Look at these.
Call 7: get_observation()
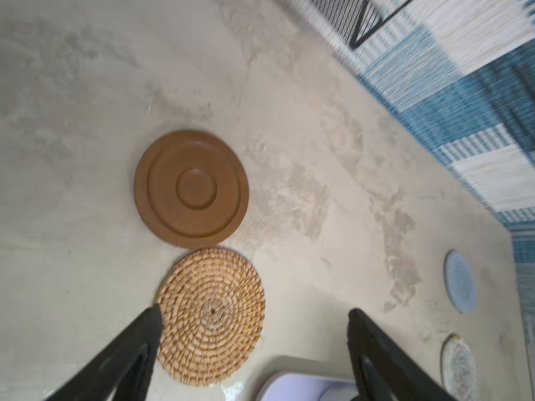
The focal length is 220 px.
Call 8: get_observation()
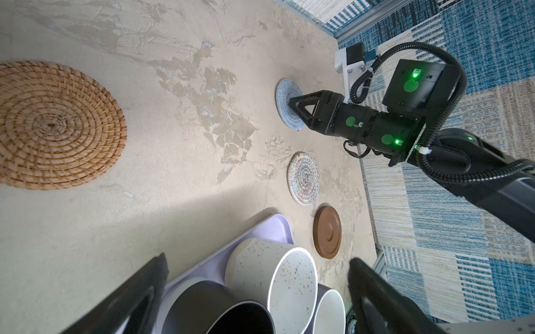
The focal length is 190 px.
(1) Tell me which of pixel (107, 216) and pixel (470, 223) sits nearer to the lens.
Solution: Pixel (107, 216).
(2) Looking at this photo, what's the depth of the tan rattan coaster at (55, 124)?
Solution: Depth: 16.8 centimetres.
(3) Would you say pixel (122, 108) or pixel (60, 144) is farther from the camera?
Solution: I think pixel (122, 108).
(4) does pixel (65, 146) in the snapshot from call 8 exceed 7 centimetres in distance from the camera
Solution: Yes
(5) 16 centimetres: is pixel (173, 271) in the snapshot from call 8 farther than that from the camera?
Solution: Yes
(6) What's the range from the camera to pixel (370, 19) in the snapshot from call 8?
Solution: Roughly 59.4 centimetres.
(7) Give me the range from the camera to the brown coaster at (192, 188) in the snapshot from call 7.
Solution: Close to 21.7 centimetres.
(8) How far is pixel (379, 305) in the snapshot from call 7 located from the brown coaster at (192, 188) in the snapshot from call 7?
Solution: Looks like 29.9 centimetres.
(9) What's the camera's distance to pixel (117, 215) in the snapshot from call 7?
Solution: I'd say 18.3 centimetres.
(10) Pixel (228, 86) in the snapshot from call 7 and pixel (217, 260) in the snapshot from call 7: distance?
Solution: It comes to 18.8 centimetres.
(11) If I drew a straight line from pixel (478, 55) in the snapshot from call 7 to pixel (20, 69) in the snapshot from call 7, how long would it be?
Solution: About 59.3 centimetres, straight-line.
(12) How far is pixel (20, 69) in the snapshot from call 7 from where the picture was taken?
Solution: Somewhere near 16.3 centimetres.
